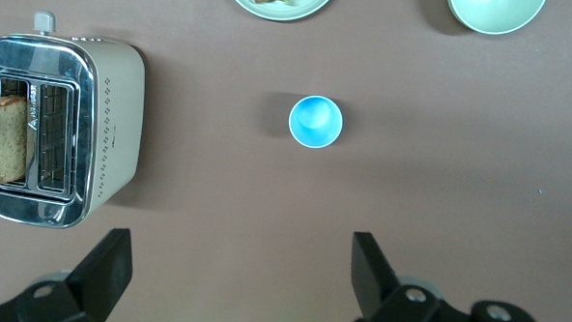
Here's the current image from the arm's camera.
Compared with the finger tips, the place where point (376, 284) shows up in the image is lower.
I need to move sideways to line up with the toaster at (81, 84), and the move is 218mm left.
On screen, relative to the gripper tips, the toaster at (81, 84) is higher.
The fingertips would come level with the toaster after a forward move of 303mm.
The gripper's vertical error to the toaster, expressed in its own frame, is 68mm up.
